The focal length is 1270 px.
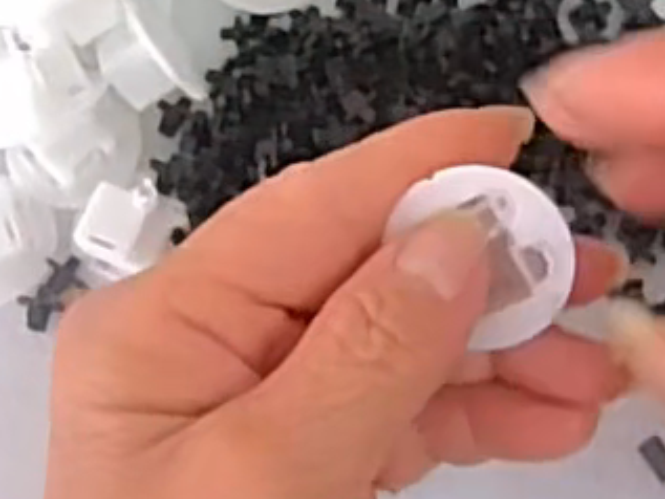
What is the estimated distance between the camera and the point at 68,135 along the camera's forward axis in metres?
0.30

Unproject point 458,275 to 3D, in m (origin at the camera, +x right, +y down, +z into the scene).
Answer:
(0.021, 0.004, 0.215)

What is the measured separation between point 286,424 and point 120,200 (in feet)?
0.40

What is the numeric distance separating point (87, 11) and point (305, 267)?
112 millimetres

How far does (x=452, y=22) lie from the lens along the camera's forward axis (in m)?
0.32

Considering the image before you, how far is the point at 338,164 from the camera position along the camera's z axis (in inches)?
8.71

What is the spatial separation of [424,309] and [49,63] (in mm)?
127

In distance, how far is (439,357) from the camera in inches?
8.24

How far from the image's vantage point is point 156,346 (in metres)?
0.20

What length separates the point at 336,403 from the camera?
194 millimetres

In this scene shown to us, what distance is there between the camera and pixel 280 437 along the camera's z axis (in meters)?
0.19

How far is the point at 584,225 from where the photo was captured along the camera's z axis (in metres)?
0.31

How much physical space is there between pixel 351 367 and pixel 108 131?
0.429ft

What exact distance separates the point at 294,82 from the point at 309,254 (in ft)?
0.33

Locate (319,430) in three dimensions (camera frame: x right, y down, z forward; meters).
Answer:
(-0.002, 0.027, 0.192)

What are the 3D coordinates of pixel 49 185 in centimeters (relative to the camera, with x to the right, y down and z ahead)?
(-6.8, -1.5, 30.4)

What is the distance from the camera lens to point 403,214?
221 millimetres
